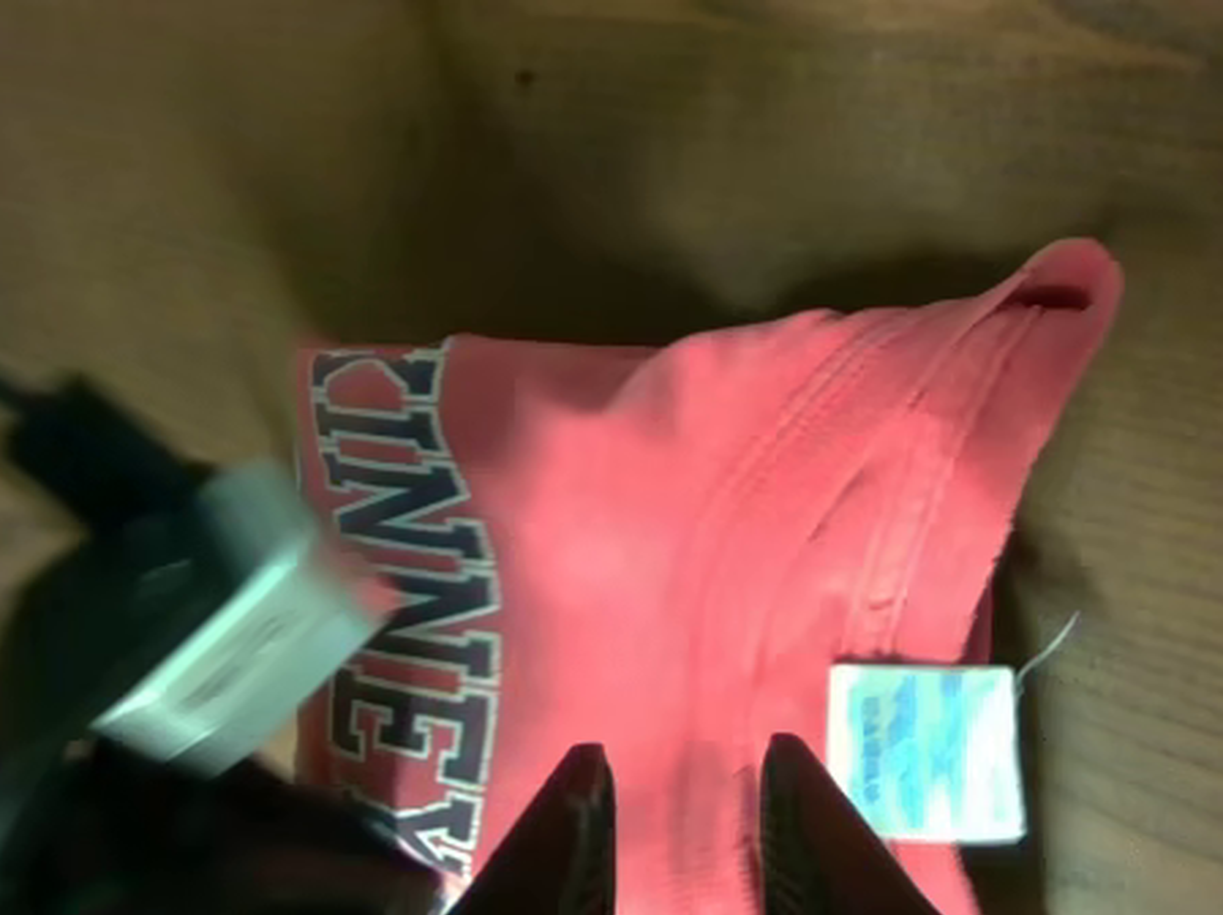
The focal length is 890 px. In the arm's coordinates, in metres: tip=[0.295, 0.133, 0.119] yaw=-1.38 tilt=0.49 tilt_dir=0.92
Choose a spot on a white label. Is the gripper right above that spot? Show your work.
White label: pixel (922, 720)
Going straight down, the gripper lands at: (824, 642)
Offset right in the picture: about 0.018 m
Offset up in the picture: about -0.013 m
Picture right, in the arm's axes = (cos(yaw), sin(yaw)) = (cos(-1.38), sin(-1.38)) = (0.190, -0.982)
Picture up, in the arm's axes = (-sin(yaw), cos(yaw)) = (0.982, 0.190)
Move = offset right * picture right + offset up * picture up = 0.018 * (0.190, -0.982) + (-0.013) * (0.982, 0.190) = (-0.009, -0.020) m
Target = tip + move = (0.295, 0.133) + (-0.009, -0.020) = (0.286, 0.113) m
Distance to move = sqrt((-0.009)^2 + (-0.020)^2) = 0.022 m
Lined up (within 0.02 m)? 0.022 >= 0.02, so no
